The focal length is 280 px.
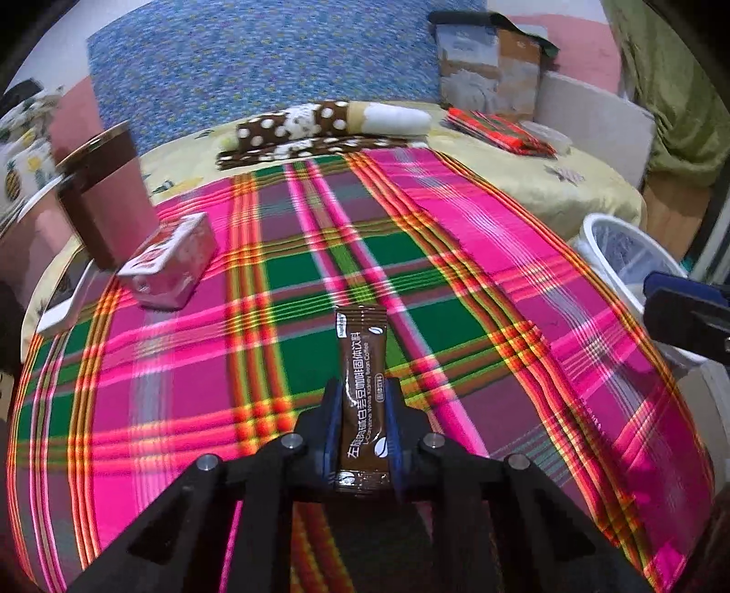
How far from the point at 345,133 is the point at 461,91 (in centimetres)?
84.2

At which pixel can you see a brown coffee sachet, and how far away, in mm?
(363, 388), 115 mm

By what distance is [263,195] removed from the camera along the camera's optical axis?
262 mm

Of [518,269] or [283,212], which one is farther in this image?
[283,212]

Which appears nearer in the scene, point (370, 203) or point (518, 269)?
point (518, 269)

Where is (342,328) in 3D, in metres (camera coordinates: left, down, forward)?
(0.009, 0.006, 0.133)

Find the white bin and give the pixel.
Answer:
(607, 256)

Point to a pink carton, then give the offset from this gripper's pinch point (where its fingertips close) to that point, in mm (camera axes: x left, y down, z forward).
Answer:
(171, 260), offset (123, -70, 21)

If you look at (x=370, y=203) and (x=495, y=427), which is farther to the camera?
(x=370, y=203)

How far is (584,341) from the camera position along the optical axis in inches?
5.53

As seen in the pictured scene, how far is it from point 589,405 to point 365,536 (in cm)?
13.4

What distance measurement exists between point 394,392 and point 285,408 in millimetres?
53

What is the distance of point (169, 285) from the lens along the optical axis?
15.2 cm

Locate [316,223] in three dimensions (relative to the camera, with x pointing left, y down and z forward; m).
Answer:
(0.037, -0.076, 0.223)

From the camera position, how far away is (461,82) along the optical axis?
0.861 meters

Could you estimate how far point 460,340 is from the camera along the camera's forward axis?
0.147 meters

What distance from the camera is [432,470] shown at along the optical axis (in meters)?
0.069

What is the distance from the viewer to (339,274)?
7.19 inches

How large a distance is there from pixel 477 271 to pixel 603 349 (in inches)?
4.25

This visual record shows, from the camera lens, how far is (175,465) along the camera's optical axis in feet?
0.330
